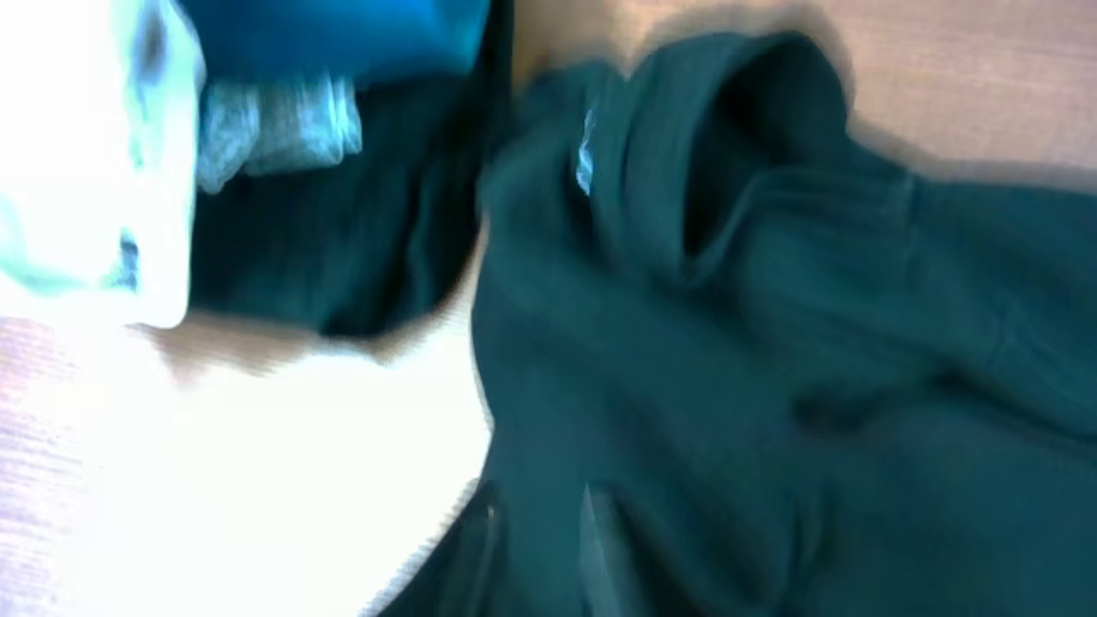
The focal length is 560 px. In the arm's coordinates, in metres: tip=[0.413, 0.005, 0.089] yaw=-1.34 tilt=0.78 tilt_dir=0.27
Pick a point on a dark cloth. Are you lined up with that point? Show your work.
Dark cloth: at (785, 341)
Going straight down, the gripper lands at: (555, 500)
Error right in the picture ≈ 0.083 m
Error up in the picture ≈ 0.055 m
Picture right, in the arm's axes = (cos(yaw), sin(yaw)) = (cos(-1.34), sin(-1.34)) = (0.229, -0.973)
Picture up, in the arm's axes = (-sin(yaw), cos(yaw)) = (0.973, 0.229)
Move = error right × picture right + error up × picture up = 0.083 × (0.229, -0.973) + 0.055 × (0.973, 0.229) = (0.073, -0.068) m
New position = tip + move = (0.413, 0.005) + (0.073, -0.068) = (0.486, -0.063) m
Length of the move = √(0.073² + (-0.068)²) = 0.100 m
Lined up (within 0.02 m)? 0.100 ≥ 0.02, so no
